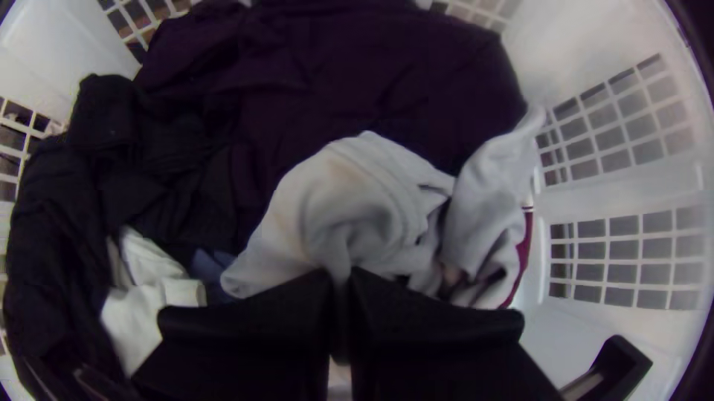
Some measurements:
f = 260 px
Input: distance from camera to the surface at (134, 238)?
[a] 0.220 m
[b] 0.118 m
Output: [b] 0.118 m
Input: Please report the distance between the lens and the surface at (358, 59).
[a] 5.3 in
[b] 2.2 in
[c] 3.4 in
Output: [a] 5.3 in
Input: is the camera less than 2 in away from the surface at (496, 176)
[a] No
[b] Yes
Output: [a] No
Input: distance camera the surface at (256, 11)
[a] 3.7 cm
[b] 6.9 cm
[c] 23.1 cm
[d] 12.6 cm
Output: [d] 12.6 cm
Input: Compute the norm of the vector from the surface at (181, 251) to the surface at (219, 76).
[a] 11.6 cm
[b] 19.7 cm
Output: [a] 11.6 cm
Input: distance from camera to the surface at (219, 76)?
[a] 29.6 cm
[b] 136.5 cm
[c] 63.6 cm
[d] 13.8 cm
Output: [d] 13.8 cm
